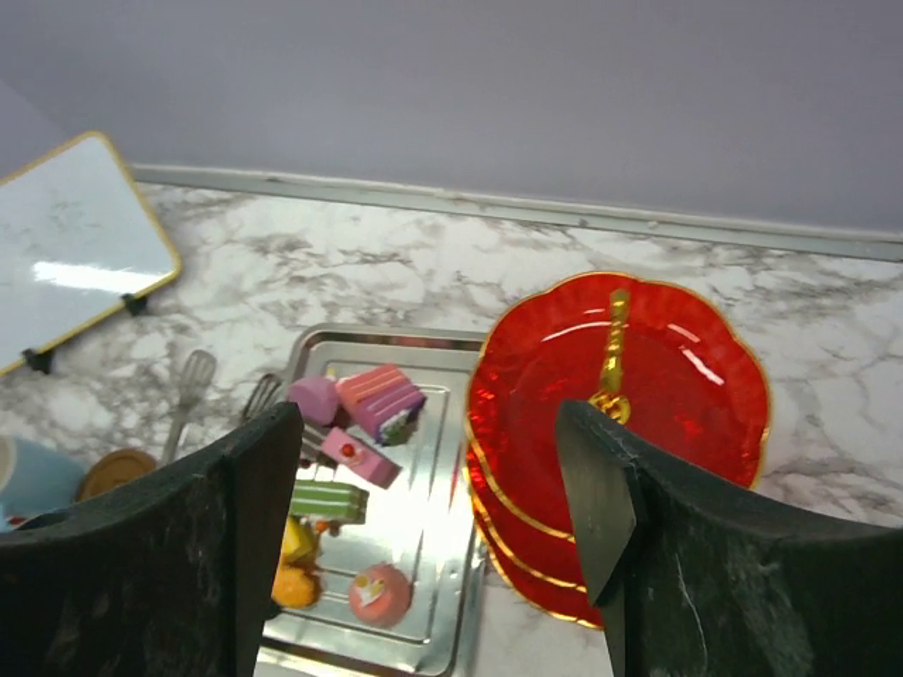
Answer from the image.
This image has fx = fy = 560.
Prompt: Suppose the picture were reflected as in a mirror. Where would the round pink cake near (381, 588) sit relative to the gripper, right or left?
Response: right

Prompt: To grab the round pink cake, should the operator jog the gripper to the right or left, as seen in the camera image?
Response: left

